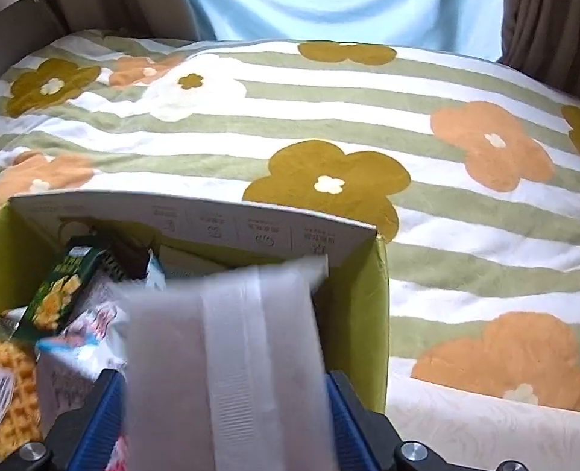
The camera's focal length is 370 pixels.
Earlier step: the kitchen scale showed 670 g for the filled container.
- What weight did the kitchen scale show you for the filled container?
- The scale showed 670 g for the filled container.
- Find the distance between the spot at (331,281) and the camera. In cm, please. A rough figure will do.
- The spot at (331,281) sits about 23 cm away.
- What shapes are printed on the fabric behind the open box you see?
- Large flowers over stripes
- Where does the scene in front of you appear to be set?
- It appears to be on a bed or similar soft surface, with patterned fabric spread over it.
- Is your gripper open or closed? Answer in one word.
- Open
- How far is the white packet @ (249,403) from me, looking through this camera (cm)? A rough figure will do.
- Approximately 9 cm.
